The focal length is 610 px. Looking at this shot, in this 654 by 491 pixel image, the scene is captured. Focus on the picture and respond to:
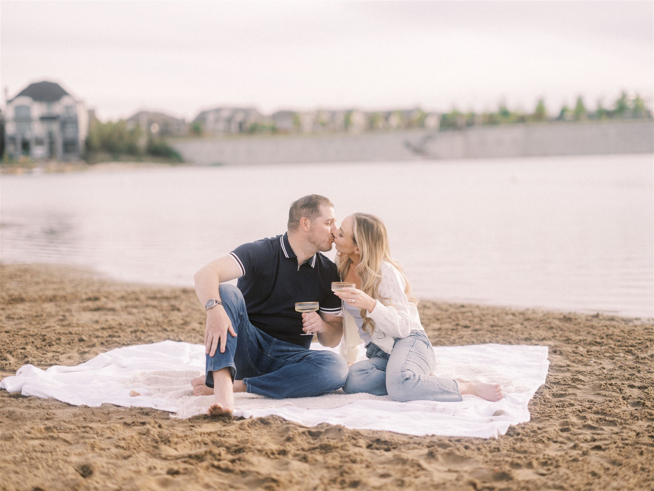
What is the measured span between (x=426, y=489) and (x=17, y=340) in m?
4.28

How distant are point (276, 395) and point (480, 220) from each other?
13.7 meters

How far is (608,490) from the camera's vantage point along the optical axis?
8.63 ft

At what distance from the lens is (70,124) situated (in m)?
73.1

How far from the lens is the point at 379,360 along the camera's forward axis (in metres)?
4.12

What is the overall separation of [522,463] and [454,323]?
11.8 feet

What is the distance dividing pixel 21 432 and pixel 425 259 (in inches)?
323

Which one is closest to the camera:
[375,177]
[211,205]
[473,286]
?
[473,286]

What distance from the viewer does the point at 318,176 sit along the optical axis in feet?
156

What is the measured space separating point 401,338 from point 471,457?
3.71 feet

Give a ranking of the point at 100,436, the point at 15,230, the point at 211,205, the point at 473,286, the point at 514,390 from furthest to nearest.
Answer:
the point at 211,205
the point at 15,230
the point at 473,286
the point at 514,390
the point at 100,436

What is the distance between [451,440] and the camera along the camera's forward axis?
317cm

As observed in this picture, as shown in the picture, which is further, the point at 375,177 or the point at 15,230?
the point at 375,177

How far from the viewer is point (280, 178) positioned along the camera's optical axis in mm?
47594

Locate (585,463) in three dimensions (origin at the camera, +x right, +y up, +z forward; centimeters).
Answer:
(122, -102, 288)

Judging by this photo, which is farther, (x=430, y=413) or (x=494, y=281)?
(x=494, y=281)

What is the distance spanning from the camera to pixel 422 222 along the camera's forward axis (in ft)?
54.4

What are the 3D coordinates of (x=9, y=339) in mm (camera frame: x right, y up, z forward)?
(-2859, -844, 5516)

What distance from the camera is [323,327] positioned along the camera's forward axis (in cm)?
389

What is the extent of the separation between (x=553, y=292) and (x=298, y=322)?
5067mm

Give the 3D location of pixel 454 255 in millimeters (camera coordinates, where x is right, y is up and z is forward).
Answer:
(2304, -182, 11094)

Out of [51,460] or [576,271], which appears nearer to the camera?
[51,460]

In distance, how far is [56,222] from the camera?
18062 millimetres
